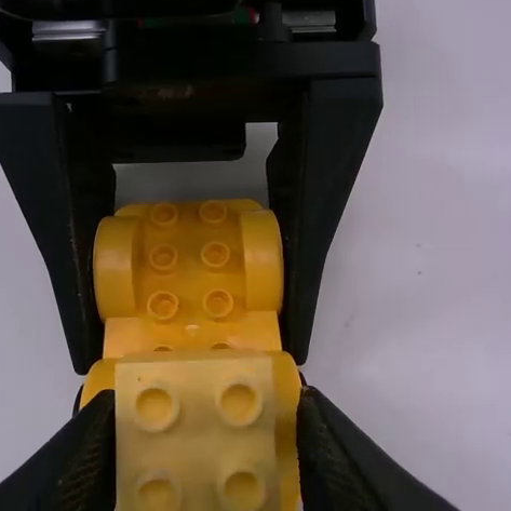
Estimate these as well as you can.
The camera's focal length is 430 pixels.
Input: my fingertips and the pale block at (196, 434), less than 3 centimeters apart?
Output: yep
